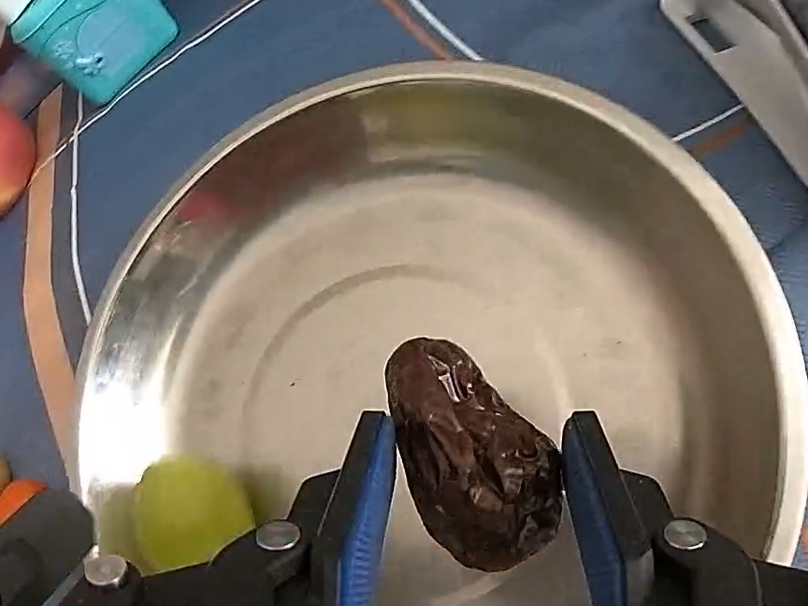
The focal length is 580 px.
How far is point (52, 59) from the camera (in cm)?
24.2
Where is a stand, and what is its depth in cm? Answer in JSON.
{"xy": [769, 91], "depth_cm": 18.3}
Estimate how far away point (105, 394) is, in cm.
17.8
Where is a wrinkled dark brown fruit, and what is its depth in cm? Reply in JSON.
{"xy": [476, 471], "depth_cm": 11.1}
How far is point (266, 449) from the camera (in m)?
0.183
